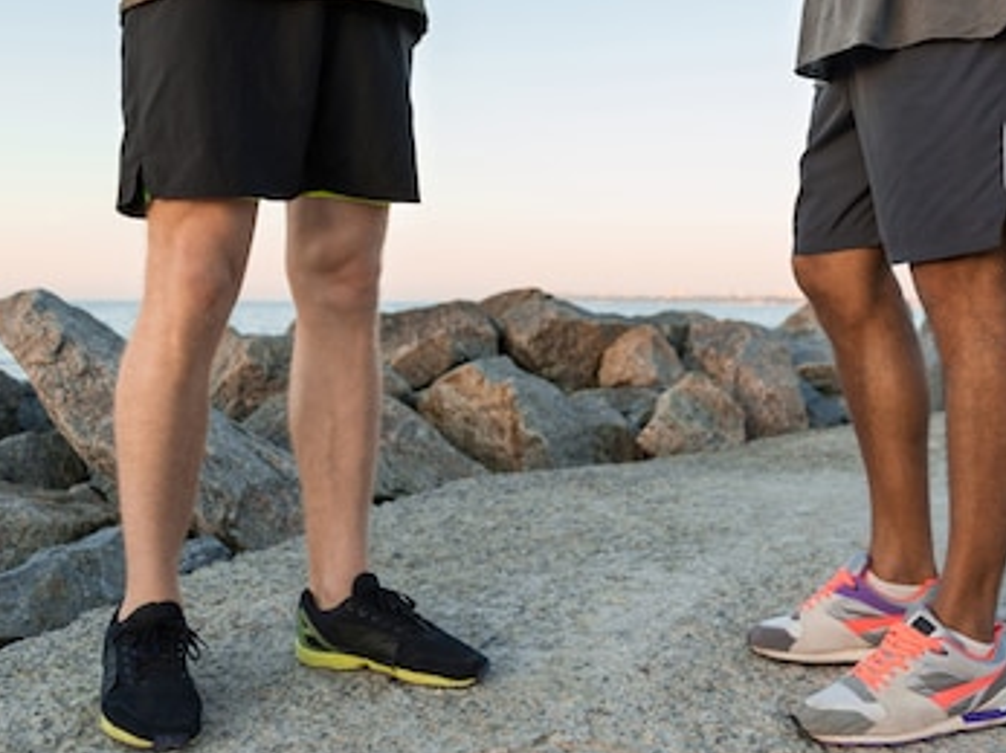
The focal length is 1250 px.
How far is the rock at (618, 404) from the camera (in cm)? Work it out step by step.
Edges: (569, 395), (656, 404)
True size ≈ 36.1 cm
Size in the image = √((656 − 569)² + (404 − 395)²) = 87 px
Depth = focal length × true size / size in the image = 1250 × 36.1 / 87 = 518.7 cm
